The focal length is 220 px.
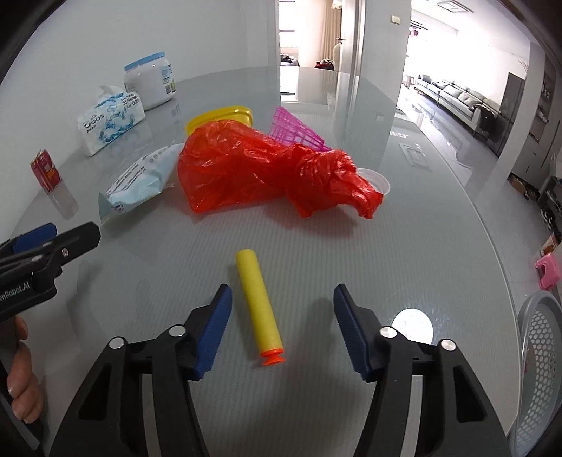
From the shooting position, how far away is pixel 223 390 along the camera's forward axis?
9.5 cm

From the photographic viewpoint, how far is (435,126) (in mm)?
2409

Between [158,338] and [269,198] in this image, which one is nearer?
[158,338]

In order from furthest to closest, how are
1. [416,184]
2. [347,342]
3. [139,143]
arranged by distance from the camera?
[139,143], [416,184], [347,342]

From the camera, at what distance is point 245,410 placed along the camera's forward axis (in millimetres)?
88

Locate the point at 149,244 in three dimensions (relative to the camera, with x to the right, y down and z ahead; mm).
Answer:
(-110, 3, 155)

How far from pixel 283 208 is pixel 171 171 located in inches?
4.12

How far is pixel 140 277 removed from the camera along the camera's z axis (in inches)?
5.38

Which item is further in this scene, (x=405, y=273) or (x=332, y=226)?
(x=332, y=226)

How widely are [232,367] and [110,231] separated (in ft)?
0.573

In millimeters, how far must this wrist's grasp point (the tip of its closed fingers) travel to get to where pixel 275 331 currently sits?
27

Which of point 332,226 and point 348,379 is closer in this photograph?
point 348,379

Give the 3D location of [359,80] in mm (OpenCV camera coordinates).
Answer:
(279, -573, 585)

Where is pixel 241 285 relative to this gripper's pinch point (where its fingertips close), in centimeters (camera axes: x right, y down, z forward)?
(-2.7, -0.7, 0.6)

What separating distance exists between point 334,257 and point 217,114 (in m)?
0.160

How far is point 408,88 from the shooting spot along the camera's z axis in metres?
4.091

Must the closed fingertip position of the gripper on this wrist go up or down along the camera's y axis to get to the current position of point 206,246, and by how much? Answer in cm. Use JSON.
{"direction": "up", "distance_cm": 3.2}

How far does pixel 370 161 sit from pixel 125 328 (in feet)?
0.928

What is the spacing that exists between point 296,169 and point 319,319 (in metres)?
0.104

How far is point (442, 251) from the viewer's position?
0.148 metres

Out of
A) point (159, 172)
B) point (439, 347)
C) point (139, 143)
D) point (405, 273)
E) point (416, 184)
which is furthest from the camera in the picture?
point (139, 143)

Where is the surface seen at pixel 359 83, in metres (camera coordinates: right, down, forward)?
(0.255, -0.514, 0.541)

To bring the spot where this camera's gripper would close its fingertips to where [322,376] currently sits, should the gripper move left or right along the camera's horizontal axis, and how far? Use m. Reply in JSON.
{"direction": "right", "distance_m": 0.021}

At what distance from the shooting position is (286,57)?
10.014 ft

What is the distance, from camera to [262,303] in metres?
0.114

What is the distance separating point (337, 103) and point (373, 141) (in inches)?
6.85

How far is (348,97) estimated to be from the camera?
0.406m
